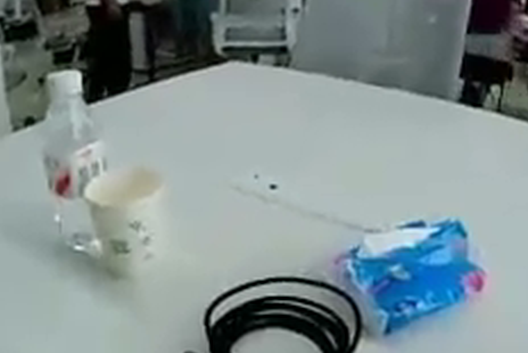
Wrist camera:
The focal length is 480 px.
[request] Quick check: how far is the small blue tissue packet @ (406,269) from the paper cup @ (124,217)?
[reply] Just about 0.247 metres.
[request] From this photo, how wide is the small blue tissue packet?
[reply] Probably around 0.081 metres.
